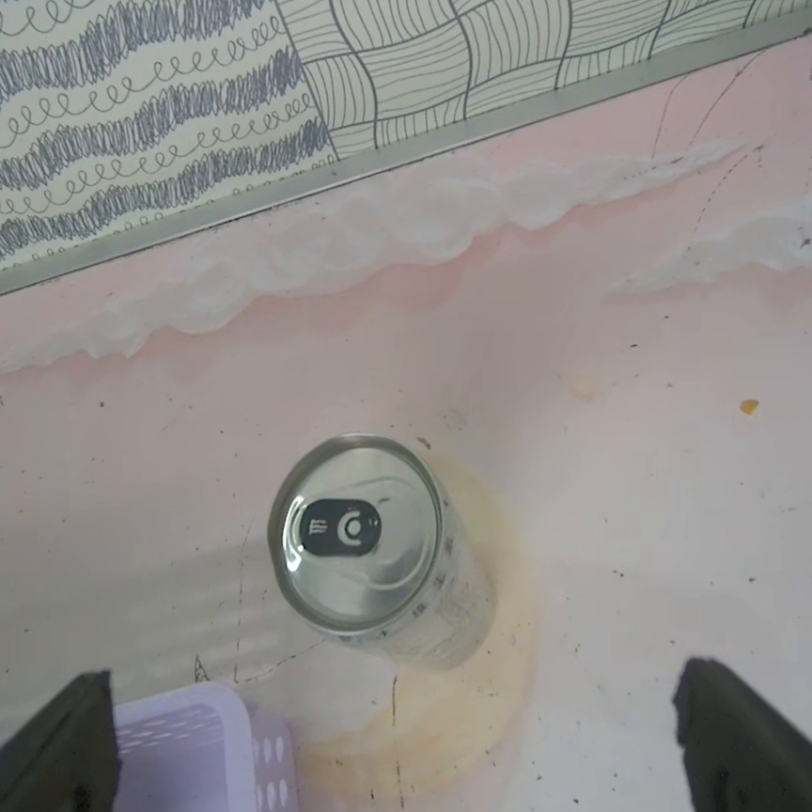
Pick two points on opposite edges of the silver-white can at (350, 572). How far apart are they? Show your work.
Actual size ≈ 5.3 cm
Opposite edges: (288, 602), (458, 521)
Apparent size = √((458 − 288)² + (602 − 521)²) = 188 px
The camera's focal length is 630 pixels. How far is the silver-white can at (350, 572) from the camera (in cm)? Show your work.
Depth = focal length × actual size ÷ apparent size = 630 × 5.3 ÷ 188 = 17.8 cm
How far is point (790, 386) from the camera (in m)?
0.318
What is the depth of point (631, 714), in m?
0.272
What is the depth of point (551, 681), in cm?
28.3
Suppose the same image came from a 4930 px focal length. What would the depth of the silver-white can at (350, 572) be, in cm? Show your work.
Depth = focal length × actual size ÷ apparent size = 4930 × 5.3 ÷ 188 = 139.0 cm
